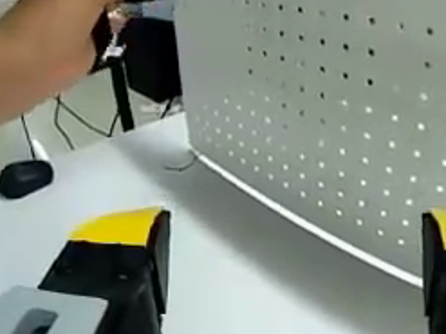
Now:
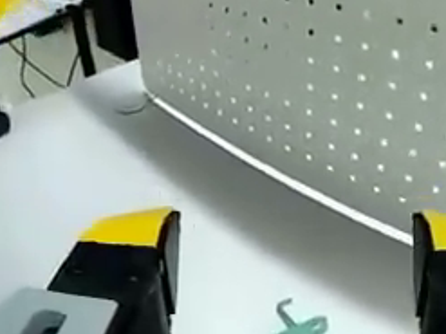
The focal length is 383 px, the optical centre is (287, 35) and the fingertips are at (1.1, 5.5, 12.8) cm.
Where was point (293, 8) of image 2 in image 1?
[351, 85]
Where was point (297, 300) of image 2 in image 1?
out of view
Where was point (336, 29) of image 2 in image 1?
[390, 107]
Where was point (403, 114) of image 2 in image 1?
out of view
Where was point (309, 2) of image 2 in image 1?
[368, 82]
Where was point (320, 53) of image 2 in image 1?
[374, 128]
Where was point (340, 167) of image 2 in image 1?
[390, 231]
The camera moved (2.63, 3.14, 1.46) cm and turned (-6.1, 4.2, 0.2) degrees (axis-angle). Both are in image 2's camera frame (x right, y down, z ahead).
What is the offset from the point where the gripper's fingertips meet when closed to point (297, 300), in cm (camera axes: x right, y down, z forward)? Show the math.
Same point in image 1: out of view, so can't triangulate
Estimated depth ≈ 25.0 cm
Right of the camera ≈ 0.8 cm
Down from the camera ≈ 21.0 cm
From the fingertips = (right, down, depth) - fingertips = (0.8, 21.0, 25.0) - (1.1, 5.5, 12.8) = (-0.3, 15.5, 12.2) cm
Between the fingers? no
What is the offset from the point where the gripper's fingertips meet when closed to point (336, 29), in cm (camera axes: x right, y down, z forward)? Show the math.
Same point in image 1: (390, 107)
Lens distortion: too large to triangulate
Estimated depth ≈ 29.2 cm
Right of the camera = (x - centre x) · depth / focal length = (336 - 287) · 29.2 / 383 = 3.7 cm
Down from the camera = (y - centre y) · depth / focal length = (29 - 35) · 29.2 / 383 = -0.5 cm
From the fingertips = (right, down, depth) - fingertips = (3.7, -0.5, 29.2) - (1.1, 5.5, 12.8) = (2.6, -6.0, 16.4) cm
Between the fingers? no
